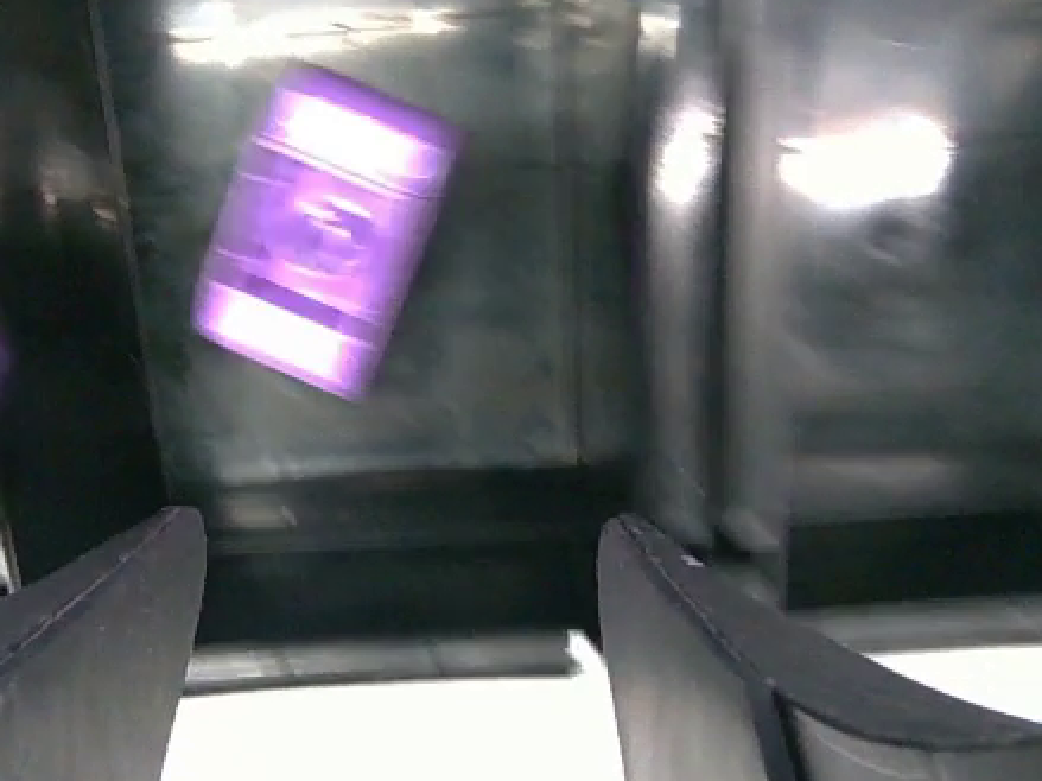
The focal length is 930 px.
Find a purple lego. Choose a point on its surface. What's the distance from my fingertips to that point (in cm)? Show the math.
Where the fingertips would meet: at (393, 530), depth ~ 14.9 cm
Purple lego: at (345, 167), depth ~ 18.6 cm
Ahead = object depth - fingertip depth = 18.6 - 14.9 = 3.7 cm
Right of the fingertips ~ -1.1 cm
Down from the fingertips ~ -6.8 cm
Straight-line distance = sqrt(ahead**2 + right**2 + down**2) = sqrt(3.7**2 + (-1.1)**2 + (-6.8)**2) = 7.8 cm
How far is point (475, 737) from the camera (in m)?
0.253
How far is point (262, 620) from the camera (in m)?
0.208
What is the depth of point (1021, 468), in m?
0.219
